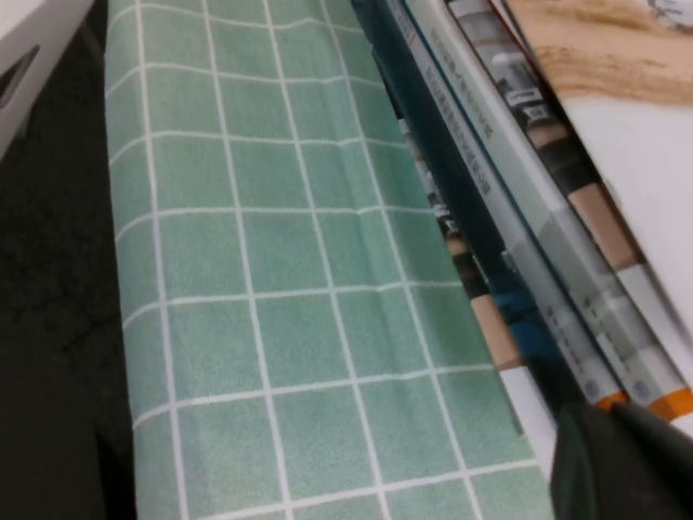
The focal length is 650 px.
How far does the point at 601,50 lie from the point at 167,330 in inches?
7.81

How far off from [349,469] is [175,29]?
0.24 metres

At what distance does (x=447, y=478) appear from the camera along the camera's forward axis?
0.860 ft

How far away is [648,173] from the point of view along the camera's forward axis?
21.1cm

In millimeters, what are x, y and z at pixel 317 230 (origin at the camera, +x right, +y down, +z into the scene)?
(-10, -18, 308)

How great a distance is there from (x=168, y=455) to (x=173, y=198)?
116 mm

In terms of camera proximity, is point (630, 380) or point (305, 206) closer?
point (630, 380)

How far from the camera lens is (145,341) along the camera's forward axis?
0.27 meters

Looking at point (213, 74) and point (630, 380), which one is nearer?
point (630, 380)

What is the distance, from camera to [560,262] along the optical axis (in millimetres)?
224

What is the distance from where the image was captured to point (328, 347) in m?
0.28

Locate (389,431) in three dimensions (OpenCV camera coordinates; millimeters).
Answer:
(21, 67, 266)

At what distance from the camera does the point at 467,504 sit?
0.26 metres

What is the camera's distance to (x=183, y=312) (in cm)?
27.2

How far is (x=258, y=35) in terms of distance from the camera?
0.37 meters

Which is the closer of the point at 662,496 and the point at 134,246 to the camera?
the point at 662,496

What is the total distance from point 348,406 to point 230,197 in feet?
0.37

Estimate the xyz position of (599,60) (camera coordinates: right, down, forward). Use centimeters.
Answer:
(9.4, -7.5, 23.8)

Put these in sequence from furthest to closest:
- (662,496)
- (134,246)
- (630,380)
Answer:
(134,246)
(630,380)
(662,496)

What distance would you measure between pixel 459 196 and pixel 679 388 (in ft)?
0.40

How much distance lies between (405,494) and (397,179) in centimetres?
15.1

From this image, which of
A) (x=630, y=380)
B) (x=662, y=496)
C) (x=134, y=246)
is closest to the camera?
(x=662, y=496)

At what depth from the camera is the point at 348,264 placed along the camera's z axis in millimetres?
302
